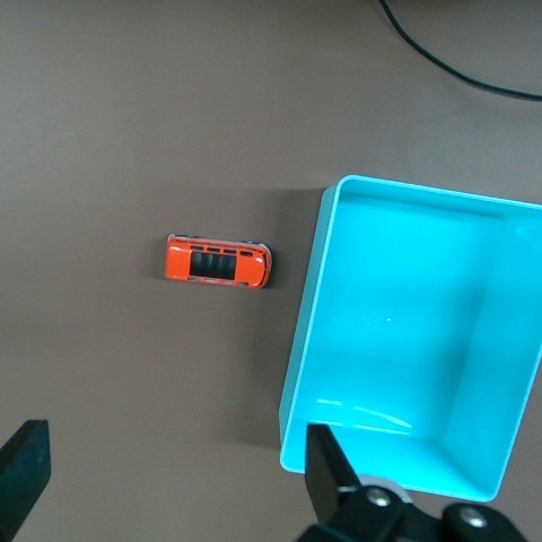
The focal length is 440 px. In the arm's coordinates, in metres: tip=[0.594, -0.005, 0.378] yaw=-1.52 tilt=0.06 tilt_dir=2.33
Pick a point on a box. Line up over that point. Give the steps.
Box: at (304, 339)
Going straight down, the gripper lands at: (211, 280)
Offset right in the image ≈ 0.097 m
Offset up in the image ≈ -0.055 m
Image right, in the arm's axes = (cos(yaw), sin(yaw)) = (cos(-1.52), sin(-1.52)) = (0.051, -0.999)
Image up, in the arm's axes = (-sin(yaw), cos(yaw)) = (0.999, 0.051)
Move = offset right × image right + offset up × image up = 0.097 × (0.051, -0.999) + (-0.055) × (0.999, 0.051) = (-0.050, -0.100) m
New position = tip + move = (0.594, -0.005) + (-0.050, -0.100) = (0.544, -0.105) m
Length of the move = √((-0.050)² + (-0.100)²) = 0.112 m
Lined up already (within 0.02 m)? 0.112 ≥ 0.02, so no
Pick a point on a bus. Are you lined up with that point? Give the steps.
Bus: at (217, 261)
Going straight down, the gripper lands at: (211, 280)
Offset right in the image ≈ 0.007 m
Offset up in the image ≈ 0.022 m
Image right, in the arm's axes = (cos(yaw), sin(yaw)) = (cos(-1.52), sin(-1.52)) = (0.051, -0.999)
Image up, in the arm's axes = (-sin(yaw), cos(yaw)) = (0.999, 0.051)
Move = offset right × image right + offset up × image up = 0.007 × (0.051, -0.999) + 0.022 × (0.999, 0.051) = (0.022, -0.006) m
New position = tip + move = (0.594, -0.005) + (0.022, -0.006) = (0.616, -0.011) m
Length of the move = √(0.022² + (-0.006)²) = 0.023 m
Lined up (within 0.02 m)? 0.023 ≥ 0.02, so no
